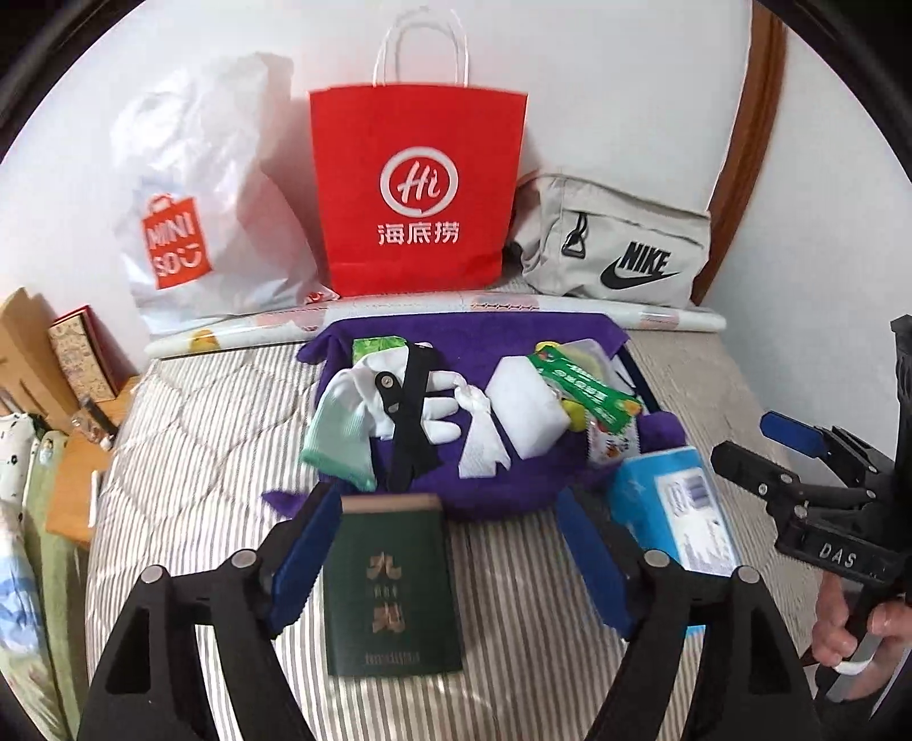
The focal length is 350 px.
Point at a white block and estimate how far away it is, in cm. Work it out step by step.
Position in the image: (528, 404)
Opposite edges: (501, 359), (550, 448)
Size in pixels = √((550 - 501)² + (448 - 359)²) = 102 px
Actual size ≈ 9.1 cm
Depth = focal length · actual size / size in pixels = 350 · 9.1 / 102 = 31.2 cm
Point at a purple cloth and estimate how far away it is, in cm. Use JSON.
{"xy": [485, 347], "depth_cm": 38.7}
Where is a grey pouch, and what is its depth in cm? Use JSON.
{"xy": [615, 250], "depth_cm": 40.0}
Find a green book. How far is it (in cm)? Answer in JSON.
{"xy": [393, 582], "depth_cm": 18.4}
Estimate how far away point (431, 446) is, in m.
0.300
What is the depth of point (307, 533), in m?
0.084
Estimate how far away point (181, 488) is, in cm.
25.8
